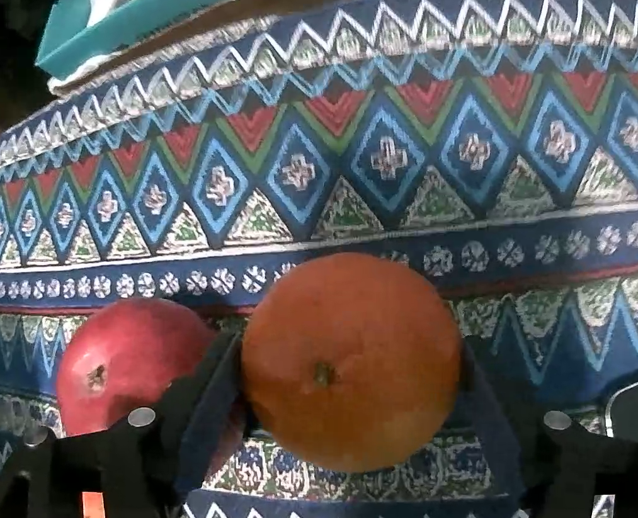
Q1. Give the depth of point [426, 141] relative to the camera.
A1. 0.142m.

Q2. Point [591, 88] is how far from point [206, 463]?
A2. 0.187m.

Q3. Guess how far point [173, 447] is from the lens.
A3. 0.071m.

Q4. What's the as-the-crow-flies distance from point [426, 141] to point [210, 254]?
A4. 0.101m.

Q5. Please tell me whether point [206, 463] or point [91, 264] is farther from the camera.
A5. Point [91, 264].

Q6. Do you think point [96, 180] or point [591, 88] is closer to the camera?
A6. Point [591, 88].

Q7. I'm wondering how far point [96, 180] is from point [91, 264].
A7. 0.045m.

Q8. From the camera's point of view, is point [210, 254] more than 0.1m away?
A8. Yes.

